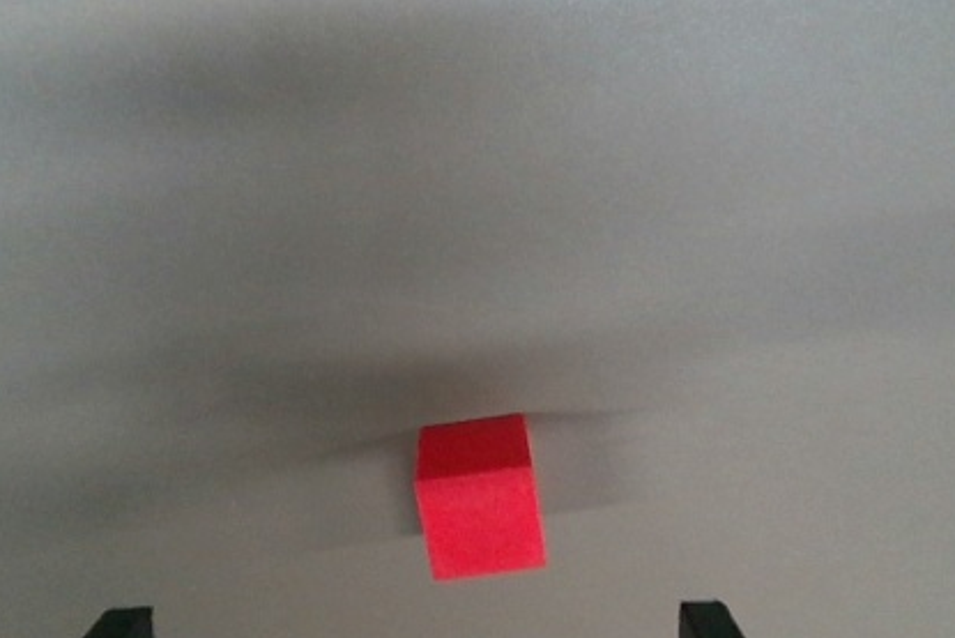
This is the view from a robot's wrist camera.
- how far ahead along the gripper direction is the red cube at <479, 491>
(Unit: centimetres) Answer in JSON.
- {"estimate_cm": 9.6}
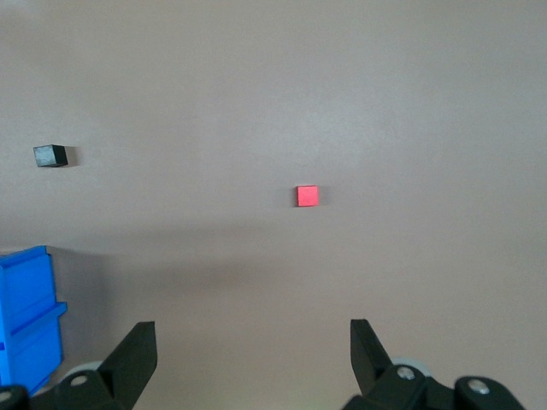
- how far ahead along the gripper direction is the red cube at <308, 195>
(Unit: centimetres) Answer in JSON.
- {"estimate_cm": 44.1}
